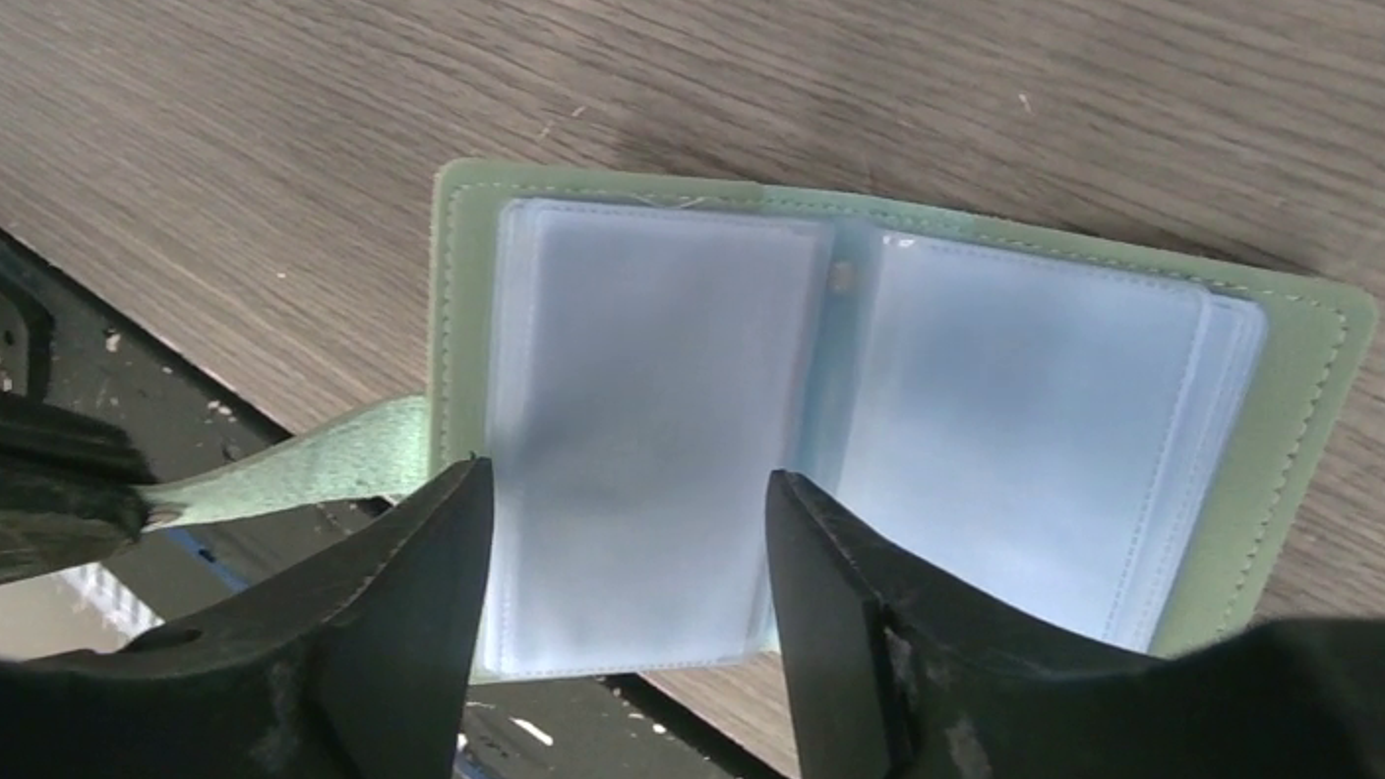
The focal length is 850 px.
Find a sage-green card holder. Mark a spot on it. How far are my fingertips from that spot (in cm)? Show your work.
Where the fingertips would meet: at (620, 487), depth ≈ 14.9 cm
Sage-green card holder: at (1053, 396), depth ≈ 14.2 cm
Forward = object depth - fingertip depth = 14.2 - 14.9 = -0.7 cm
Right of the fingertips ≈ 7.3 cm
Down from the fingertips ≈ -1.6 cm
Distance = √(forward² + right² + down²) = √((-0.7)² + 7.3² + (-1.6)²) = 7.5 cm
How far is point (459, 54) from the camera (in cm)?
19.8
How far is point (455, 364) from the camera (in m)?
0.146
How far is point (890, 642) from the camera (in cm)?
7.8
